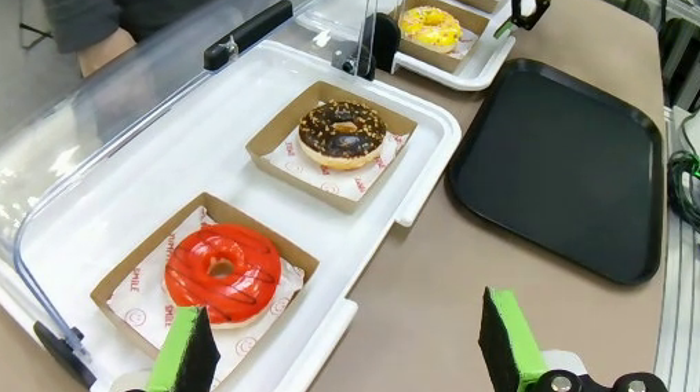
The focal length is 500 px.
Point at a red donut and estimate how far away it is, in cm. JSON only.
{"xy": [234, 296], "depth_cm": 37.5}
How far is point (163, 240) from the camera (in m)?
0.426
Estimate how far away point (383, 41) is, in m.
0.633
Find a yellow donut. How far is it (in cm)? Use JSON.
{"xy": [425, 25], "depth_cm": 69.9}
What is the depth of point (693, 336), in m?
0.544
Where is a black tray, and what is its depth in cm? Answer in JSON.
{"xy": [557, 162], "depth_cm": 56.7}
